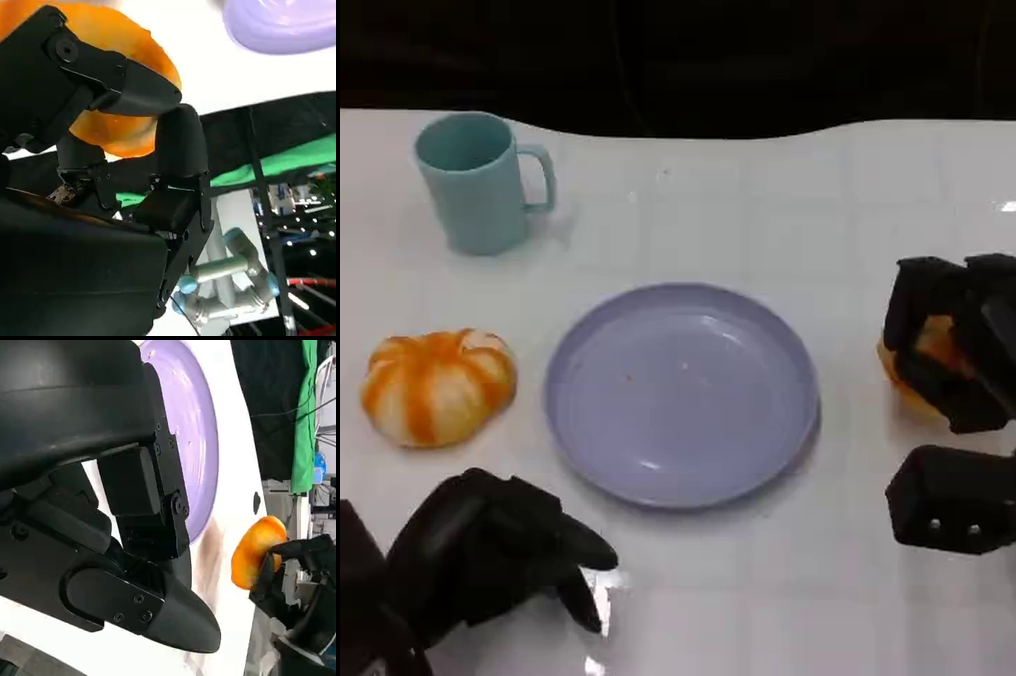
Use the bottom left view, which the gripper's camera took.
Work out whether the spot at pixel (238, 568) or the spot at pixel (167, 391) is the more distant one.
the spot at pixel (238, 568)
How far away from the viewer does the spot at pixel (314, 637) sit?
about 276 mm
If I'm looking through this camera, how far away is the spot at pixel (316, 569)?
about 310 mm
